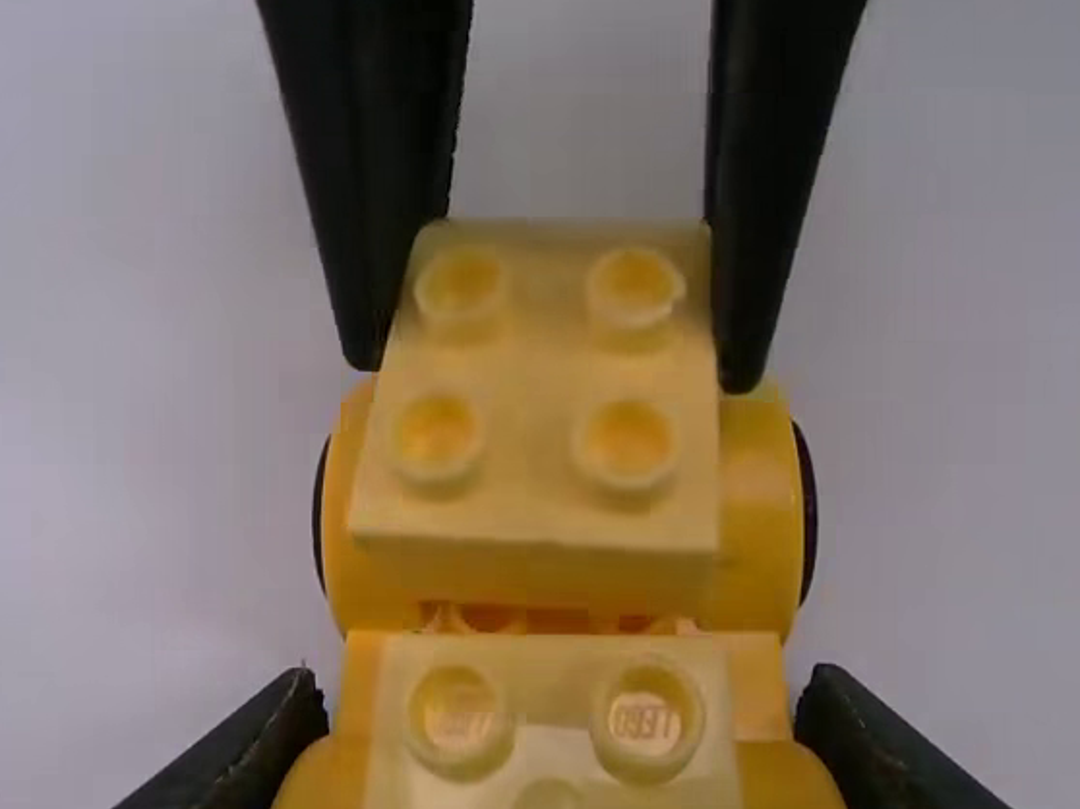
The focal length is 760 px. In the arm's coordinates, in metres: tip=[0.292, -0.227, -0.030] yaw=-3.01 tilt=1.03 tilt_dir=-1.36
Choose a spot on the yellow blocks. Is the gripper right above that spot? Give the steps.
Yellow blocks: at (535, 492)
Going straight down, the gripper lands at: (546, 715)
Gap right in the image ~ 0.005 m
Gap up in the image ~ 0.008 m
Image right, in the arm's axes = (cos(yaw), sin(yaw)) = (cos(-3.01), sin(-3.01)) = (-0.991, -0.131)
Image up, in the arm's axes = (-sin(yaw), cos(yaw)) = (0.131, -0.991)
Move = gap right * image right + gap up * image up = 0.005 * (-0.991, -0.131) + 0.008 * (0.131, -0.991) = (-0.004, -0.009) m
Goal = tip + move = (0.292, -0.227) + (-0.004, -0.009) = (0.288, -0.236) m
Distance to move = sqrt((-0.004)**2 + (-0.009)**2) = 0.010 m
Lined up (within 0.02 m)? 0.010 < 0.02, so yes
